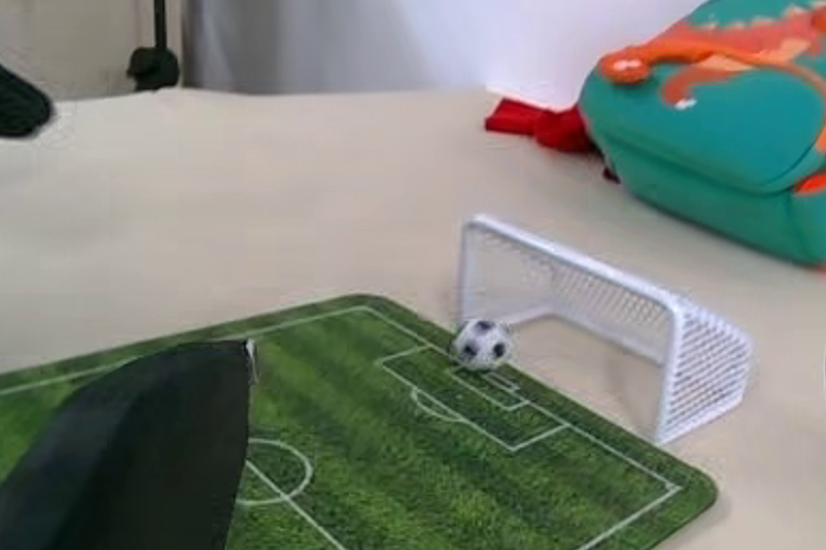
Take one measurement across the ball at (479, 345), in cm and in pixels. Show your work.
Real size ≈ 2.4 cm
Edges: (452, 345), (510, 345)
Size in pixels = 510 - 452 = 58 px
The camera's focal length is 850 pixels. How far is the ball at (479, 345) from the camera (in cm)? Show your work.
Depth = focal length · real size / size in pixels = 850 · 2.4 / 58 = 35.2 cm
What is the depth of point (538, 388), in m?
0.33
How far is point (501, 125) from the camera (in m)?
0.83
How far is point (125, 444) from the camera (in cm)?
7.0
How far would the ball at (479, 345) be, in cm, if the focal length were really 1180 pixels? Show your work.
Depth = focal length · real size / size in pixels = 1180 · 2.4 / 58 = 48.8 cm
